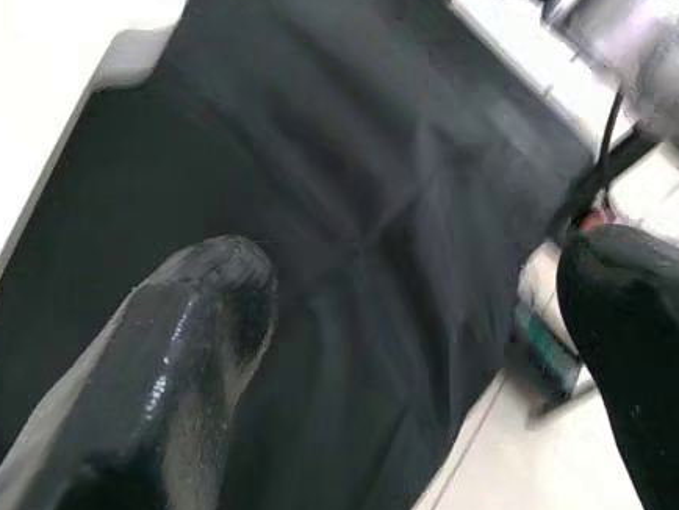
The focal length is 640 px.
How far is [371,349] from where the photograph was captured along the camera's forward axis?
264 millimetres

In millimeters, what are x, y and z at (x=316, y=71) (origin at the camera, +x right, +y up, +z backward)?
(-13, 108, -366)

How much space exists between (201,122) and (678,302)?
0.24m

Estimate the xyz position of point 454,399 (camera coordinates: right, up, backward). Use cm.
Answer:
(5.2, -6.5, -28.8)

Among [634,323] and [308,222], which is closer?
[634,323]

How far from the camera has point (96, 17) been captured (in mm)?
251

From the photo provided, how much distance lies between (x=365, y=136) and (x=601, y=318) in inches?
10.93

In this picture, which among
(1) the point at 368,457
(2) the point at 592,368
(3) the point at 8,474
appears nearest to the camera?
(3) the point at 8,474

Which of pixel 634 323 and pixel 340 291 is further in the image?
pixel 340 291

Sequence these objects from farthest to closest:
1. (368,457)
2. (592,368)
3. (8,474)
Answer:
(368,457) → (592,368) → (8,474)

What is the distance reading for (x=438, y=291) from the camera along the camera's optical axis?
1.023ft

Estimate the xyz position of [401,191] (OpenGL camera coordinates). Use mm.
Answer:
(33, 34, -335)

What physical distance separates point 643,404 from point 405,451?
0.19m

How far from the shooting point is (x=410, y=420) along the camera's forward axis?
261 mm

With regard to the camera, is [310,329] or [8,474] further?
[310,329]

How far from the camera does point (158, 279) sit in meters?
0.08

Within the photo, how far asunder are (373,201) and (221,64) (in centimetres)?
10.4

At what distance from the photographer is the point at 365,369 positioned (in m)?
0.26

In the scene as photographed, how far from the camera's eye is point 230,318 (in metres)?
0.08

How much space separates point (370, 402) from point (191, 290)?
18.3cm

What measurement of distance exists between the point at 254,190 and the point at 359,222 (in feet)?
0.18

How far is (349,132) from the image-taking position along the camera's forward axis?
34.3cm

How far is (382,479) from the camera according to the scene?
0.24 metres
